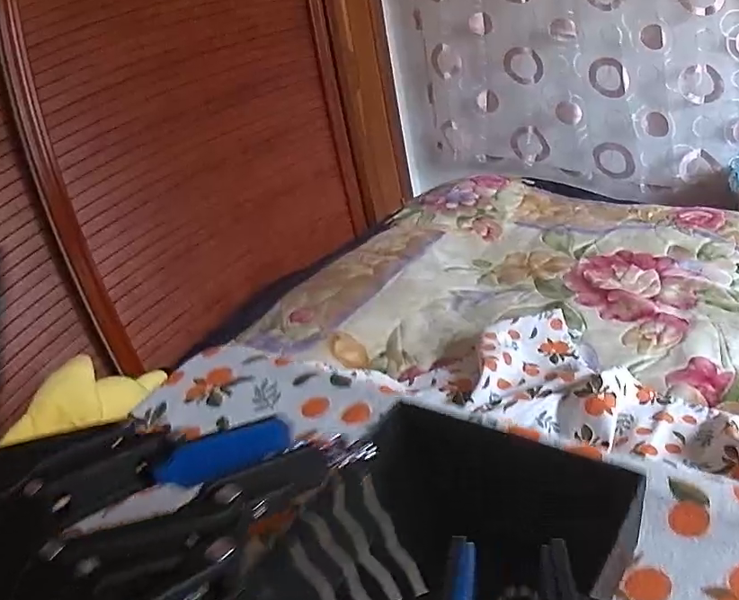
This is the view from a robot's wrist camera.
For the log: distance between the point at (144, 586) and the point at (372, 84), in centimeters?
224.5 cm.
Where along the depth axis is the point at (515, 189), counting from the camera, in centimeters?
137.0 cm.
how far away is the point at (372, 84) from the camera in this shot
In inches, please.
84.9 in.
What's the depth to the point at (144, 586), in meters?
0.125 m.
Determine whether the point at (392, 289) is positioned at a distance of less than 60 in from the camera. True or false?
True.
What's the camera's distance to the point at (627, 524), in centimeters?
17.7 cm.
